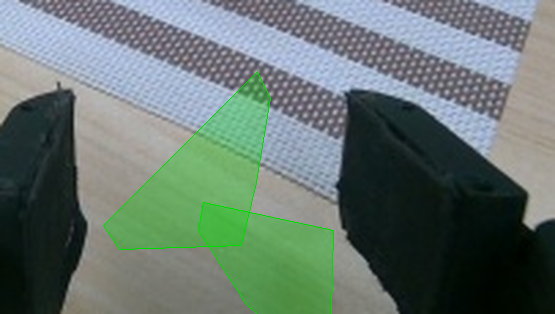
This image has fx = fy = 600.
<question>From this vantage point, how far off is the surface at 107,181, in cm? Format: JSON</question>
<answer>{"estimate_cm": 12.8}</answer>
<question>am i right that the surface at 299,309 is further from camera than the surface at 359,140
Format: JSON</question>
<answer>{"estimate": true}</answer>
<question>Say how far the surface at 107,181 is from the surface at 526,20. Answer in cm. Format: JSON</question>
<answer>{"estimate_cm": 11.5}</answer>
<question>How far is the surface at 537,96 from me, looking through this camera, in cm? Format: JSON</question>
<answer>{"estimate_cm": 15.5}</answer>
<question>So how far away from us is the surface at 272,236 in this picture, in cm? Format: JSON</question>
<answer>{"estimate_cm": 12.8}</answer>
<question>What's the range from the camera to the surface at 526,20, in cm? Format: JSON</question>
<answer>{"estimate_cm": 16.6}</answer>
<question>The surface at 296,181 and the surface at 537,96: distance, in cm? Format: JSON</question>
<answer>{"estimate_cm": 6.3}</answer>
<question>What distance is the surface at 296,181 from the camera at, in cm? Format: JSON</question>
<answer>{"estimate_cm": 13.5}</answer>
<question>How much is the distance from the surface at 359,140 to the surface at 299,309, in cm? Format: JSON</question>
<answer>{"estimate_cm": 4.2}</answer>
